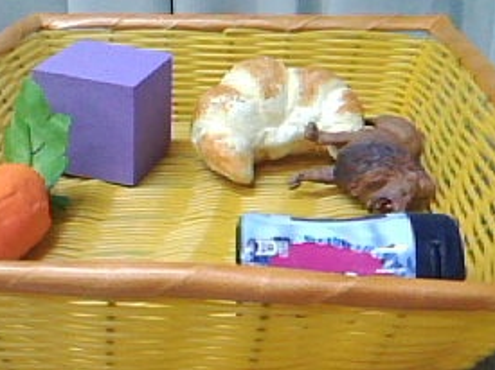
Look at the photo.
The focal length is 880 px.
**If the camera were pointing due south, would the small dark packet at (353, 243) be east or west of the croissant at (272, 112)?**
west

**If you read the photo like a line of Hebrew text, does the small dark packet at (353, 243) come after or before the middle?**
before

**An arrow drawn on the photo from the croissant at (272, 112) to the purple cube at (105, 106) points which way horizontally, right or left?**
left

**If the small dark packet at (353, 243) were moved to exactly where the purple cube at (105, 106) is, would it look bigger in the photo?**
no

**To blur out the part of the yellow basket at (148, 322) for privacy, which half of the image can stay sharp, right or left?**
right

